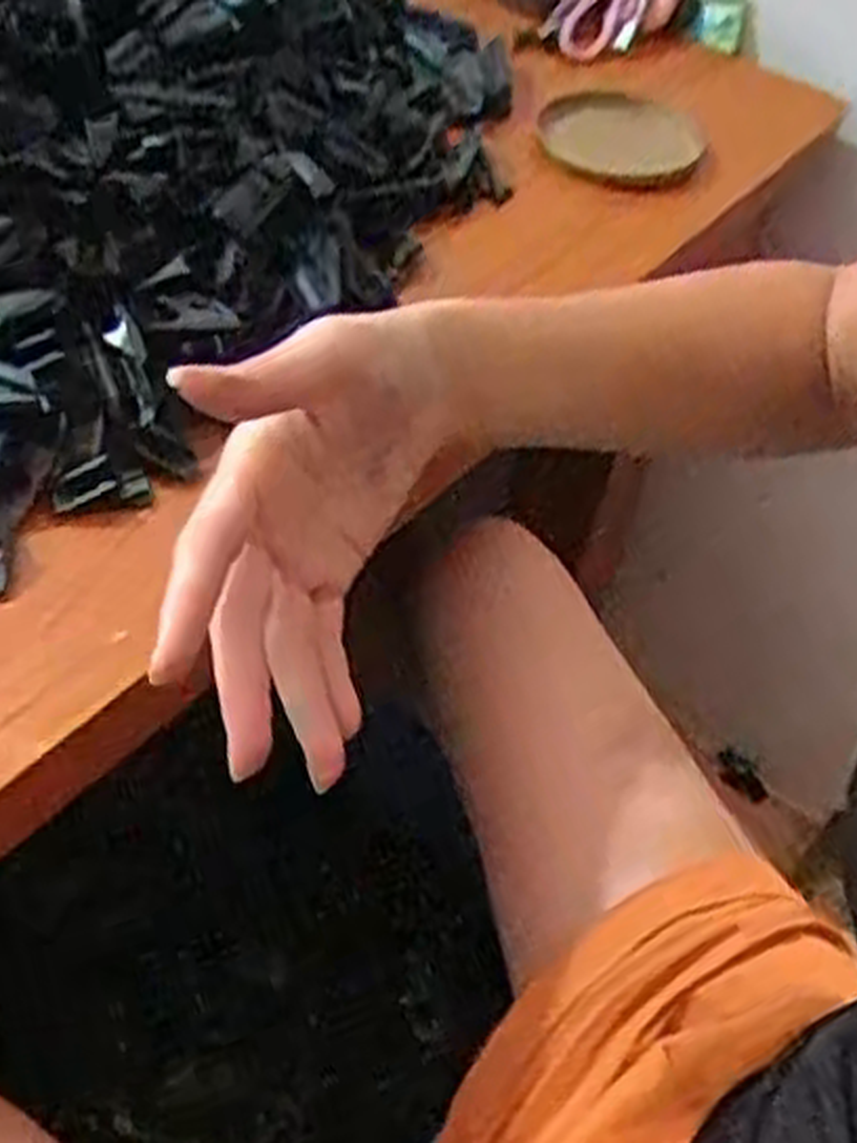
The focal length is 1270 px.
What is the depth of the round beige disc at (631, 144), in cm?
71.5
